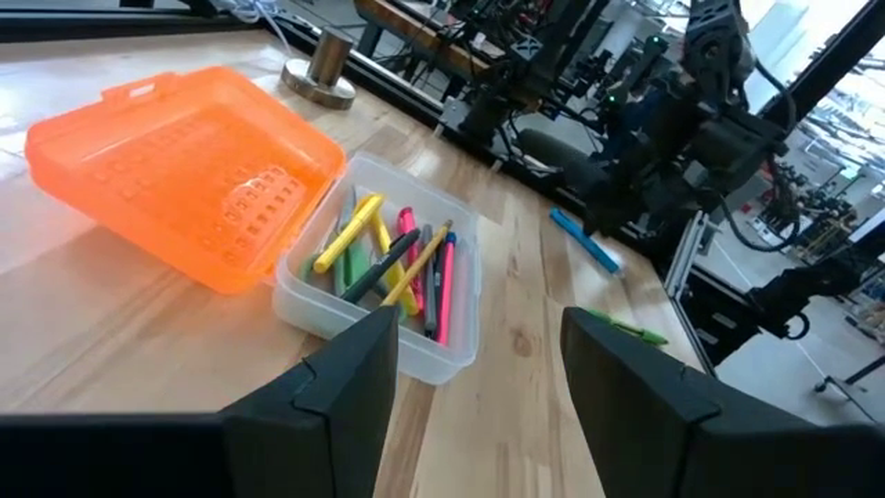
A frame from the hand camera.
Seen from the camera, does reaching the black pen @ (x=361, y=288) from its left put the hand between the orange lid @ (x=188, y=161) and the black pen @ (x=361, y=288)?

yes

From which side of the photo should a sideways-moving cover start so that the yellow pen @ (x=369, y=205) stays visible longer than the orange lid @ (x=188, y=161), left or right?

left

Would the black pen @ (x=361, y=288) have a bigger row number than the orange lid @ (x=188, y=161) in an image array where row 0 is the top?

yes

